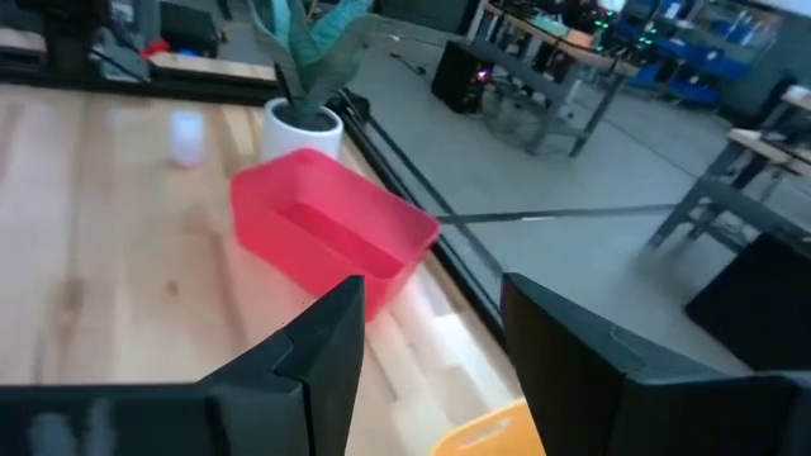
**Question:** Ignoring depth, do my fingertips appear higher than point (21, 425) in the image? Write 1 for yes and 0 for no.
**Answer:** 1

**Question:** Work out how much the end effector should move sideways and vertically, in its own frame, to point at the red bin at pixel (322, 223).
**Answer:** Left by 4.1 in and down by 4.3 in

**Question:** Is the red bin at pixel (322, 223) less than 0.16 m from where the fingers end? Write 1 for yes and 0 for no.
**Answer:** 0

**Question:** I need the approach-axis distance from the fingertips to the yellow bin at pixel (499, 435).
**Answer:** 4.5 in

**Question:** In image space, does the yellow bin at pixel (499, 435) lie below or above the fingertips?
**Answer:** Below

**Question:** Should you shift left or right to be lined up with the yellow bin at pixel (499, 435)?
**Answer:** Right

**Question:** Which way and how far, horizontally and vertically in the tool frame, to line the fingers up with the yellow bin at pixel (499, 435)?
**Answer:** Right by 2.1 in and down by 6.8 in

